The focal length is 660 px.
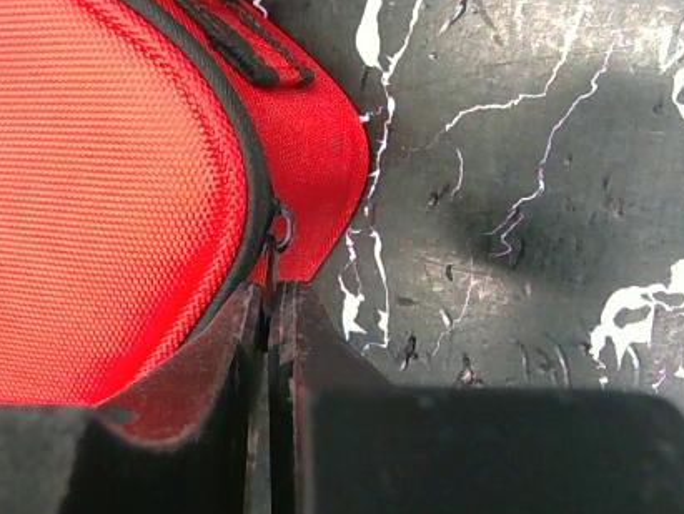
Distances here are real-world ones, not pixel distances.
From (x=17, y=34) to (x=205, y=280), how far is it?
0.233 ft

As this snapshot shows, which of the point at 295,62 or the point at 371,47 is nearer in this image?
the point at 295,62

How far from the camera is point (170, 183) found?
13.9 cm

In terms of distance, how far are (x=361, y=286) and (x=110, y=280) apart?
0.362 feet

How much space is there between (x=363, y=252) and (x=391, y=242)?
11 mm

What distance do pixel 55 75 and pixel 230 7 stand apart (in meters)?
0.071

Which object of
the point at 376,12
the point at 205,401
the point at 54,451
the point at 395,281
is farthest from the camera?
the point at 395,281

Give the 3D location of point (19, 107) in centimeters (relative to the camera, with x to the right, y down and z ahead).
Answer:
(-7.5, -3.5, 14.6)

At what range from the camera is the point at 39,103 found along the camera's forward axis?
144 mm

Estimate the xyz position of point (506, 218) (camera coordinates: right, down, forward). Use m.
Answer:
(0.054, -0.013, 0.218)

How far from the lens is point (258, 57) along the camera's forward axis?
0.563ft

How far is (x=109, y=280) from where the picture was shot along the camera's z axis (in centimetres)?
14.9

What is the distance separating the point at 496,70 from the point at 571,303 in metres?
0.079

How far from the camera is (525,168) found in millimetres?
212

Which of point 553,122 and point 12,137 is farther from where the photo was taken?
point 553,122

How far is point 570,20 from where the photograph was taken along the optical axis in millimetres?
197

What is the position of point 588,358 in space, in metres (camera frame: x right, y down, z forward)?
(0.080, 0.033, 0.220)

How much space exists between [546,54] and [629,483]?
191 millimetres

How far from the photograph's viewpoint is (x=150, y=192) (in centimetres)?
14.1

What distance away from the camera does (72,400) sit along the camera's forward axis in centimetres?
16.3

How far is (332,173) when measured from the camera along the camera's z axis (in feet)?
0.628

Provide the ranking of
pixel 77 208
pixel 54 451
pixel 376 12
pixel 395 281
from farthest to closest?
pixel 395 281, pixel 376 12, pixel 77 208, pixel 54 451

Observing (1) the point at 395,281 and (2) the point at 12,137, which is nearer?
(2) the point at 12,137
